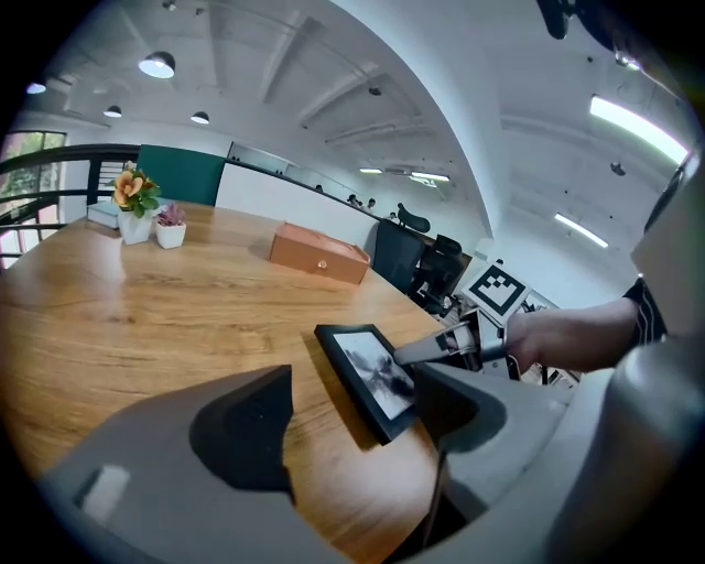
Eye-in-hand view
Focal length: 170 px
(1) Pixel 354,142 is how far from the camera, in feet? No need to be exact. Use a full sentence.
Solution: The camera is separated from pixel 354,142 by 13 feet.
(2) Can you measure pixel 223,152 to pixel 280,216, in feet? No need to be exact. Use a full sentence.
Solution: The straight-line distance between pixel 223,152 and pixel 280,216 is 19 feet.
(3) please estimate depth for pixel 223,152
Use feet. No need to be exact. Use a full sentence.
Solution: Pixel 223,152 appears at a camera distance of 11 feet.
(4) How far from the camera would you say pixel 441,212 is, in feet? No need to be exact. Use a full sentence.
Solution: The distance between the lens and pixel 441,212 is 14 feet.
